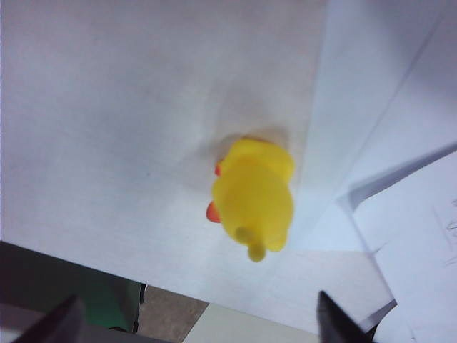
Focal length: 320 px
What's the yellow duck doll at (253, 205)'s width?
1.5 in
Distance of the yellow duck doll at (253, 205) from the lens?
5.2 in
